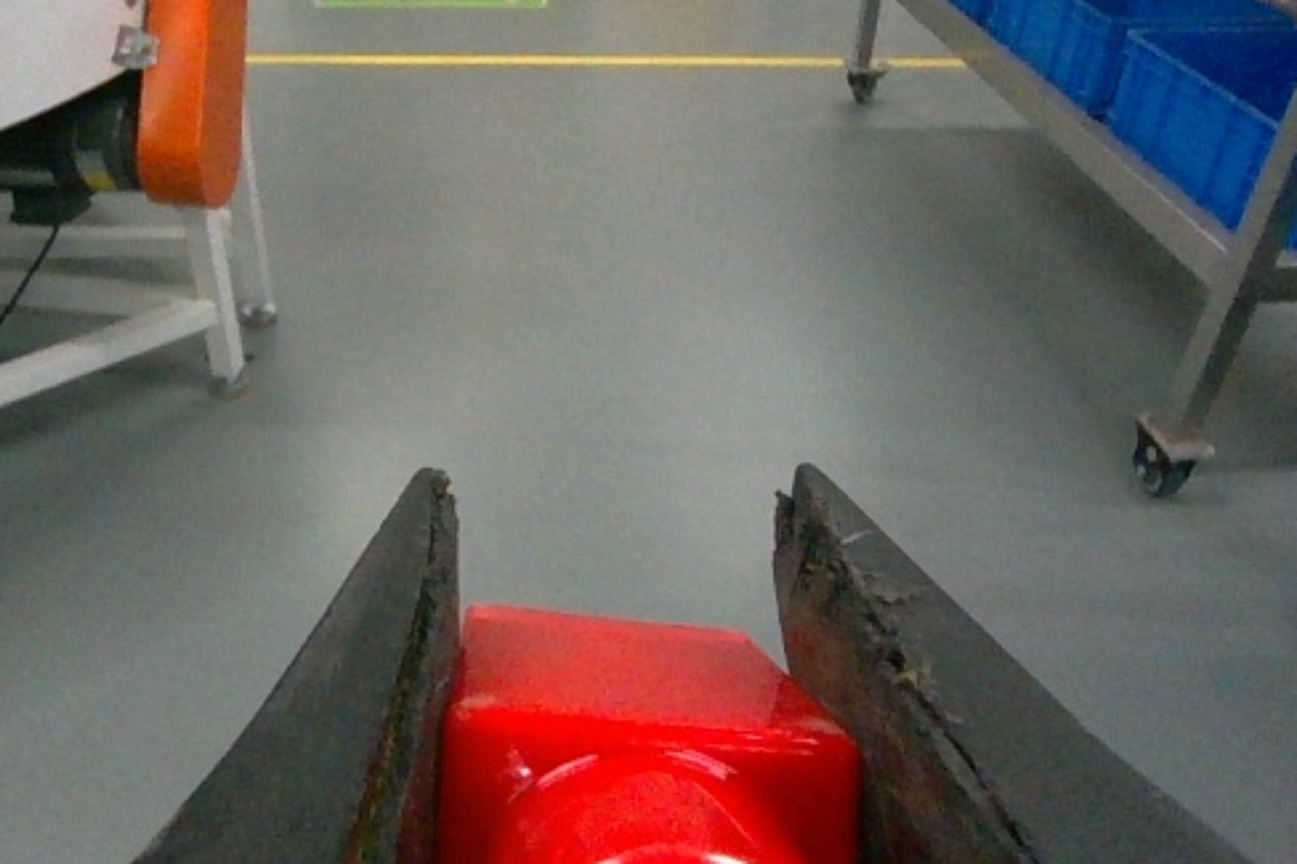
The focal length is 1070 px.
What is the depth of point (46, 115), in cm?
136.3
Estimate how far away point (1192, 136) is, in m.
1.510
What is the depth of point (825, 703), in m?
0.087
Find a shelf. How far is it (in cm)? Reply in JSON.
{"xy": [1106, 168], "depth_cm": 164.7}
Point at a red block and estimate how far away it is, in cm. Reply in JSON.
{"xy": [644, 766], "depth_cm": 7.4}
